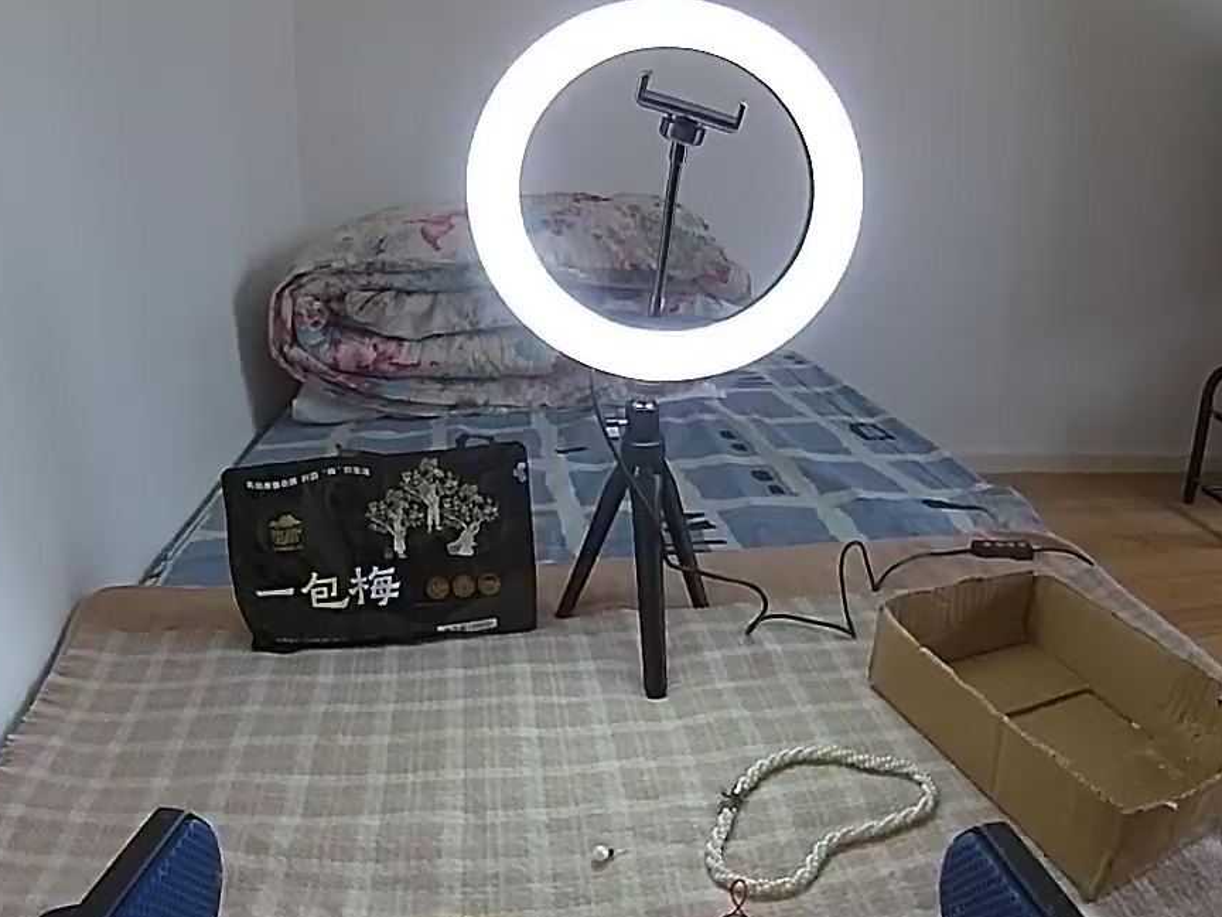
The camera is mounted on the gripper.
**Gust hitting the black printed bag at column 344, row 546 on its centre-facing side: would it move left or right in the photo?**
left

**Would panning the wrist camera slightly right bring the black printed bag at column 344, row 546 nearer the image centre?**
no

